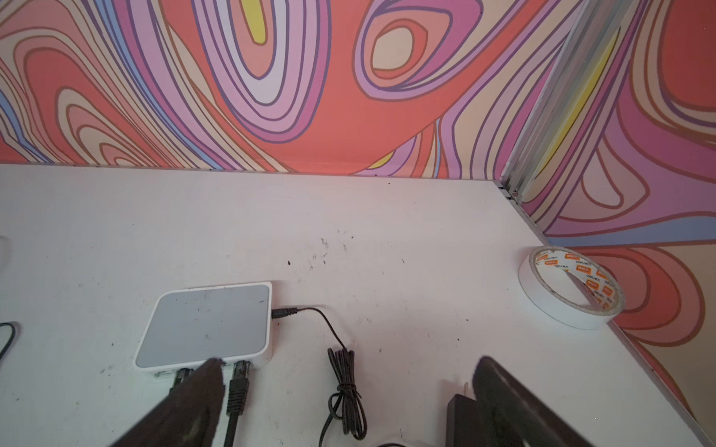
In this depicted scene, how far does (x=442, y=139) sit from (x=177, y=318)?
450mm

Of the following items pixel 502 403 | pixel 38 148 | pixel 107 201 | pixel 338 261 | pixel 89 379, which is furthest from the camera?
pixel 38 148

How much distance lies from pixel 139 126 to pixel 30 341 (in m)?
0.329

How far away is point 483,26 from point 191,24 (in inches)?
15.95

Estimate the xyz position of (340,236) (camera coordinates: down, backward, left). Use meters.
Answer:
(0.016, -0.351, 0.025)

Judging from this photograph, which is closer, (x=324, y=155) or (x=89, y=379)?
(x=89, y=379)

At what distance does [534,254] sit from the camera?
31.9 cm

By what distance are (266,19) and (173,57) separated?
0.148m

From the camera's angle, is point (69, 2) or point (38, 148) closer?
point (69, 2)

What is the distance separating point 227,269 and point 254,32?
1.011ft

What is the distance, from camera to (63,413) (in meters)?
0.187

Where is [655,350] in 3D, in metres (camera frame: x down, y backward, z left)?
(0.130, -0.308, -0.324)

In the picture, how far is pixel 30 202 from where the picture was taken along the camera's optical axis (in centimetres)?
34.0

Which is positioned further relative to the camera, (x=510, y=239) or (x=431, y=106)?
(x=431, y=106)

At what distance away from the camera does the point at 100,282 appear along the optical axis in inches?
10.51

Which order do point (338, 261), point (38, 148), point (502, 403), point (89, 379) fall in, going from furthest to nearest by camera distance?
1. point (38, 148)
2. point (338, 261)
3. point (89, 379)
4. point (502, 403)

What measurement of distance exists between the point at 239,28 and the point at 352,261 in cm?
33.8

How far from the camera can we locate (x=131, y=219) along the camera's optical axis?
33.6cm

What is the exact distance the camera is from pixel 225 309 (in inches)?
9.38

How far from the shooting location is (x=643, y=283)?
31.8 cm

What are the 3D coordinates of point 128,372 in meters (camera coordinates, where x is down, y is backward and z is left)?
(0.117, -0.212, 0.192)

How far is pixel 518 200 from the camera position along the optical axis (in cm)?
51.5

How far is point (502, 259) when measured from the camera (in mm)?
347
